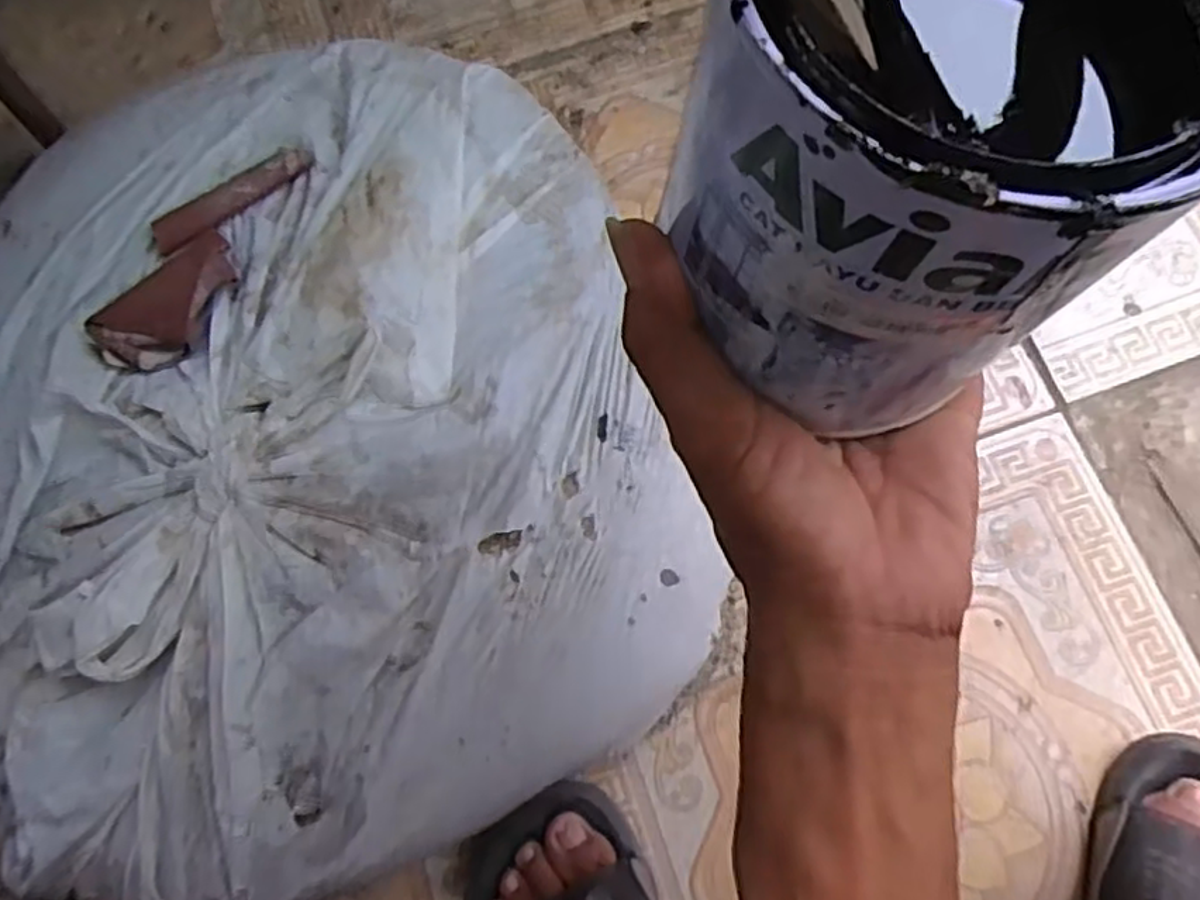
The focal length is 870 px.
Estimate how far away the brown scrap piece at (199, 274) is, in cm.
51.3
